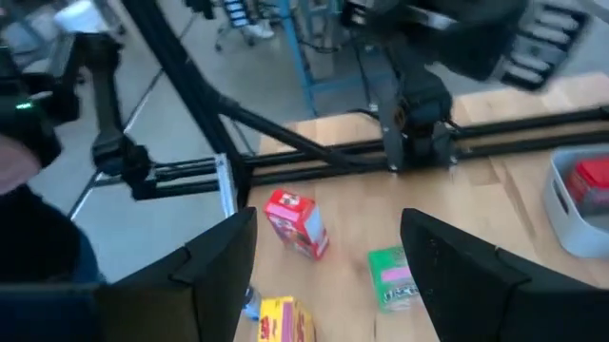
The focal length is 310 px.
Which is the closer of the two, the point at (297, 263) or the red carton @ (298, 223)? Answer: the red carton @ (298, 223)
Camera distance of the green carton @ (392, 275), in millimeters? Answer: ~350 mm
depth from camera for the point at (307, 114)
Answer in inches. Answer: ~82.7 in
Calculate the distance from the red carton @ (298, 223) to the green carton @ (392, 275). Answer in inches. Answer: ~5.7 in
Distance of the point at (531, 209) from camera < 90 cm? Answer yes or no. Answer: yes
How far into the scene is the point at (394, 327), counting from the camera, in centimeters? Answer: ~42.5 cm
